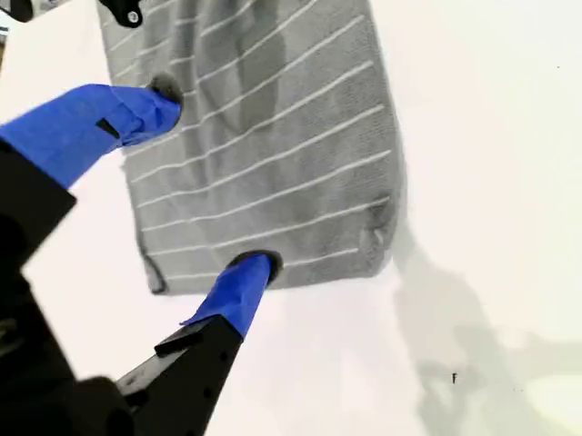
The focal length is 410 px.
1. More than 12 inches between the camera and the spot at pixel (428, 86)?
No
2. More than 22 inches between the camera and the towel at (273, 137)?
No
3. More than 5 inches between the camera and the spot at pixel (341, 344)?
Yes
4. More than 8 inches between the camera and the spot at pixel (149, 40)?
Yes
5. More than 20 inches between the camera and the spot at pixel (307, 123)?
No
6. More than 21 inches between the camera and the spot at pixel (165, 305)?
No
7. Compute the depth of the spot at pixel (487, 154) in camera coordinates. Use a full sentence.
From the viewpoint of this photo, the spot at pixel (487, 154) is 7.9 inches away.
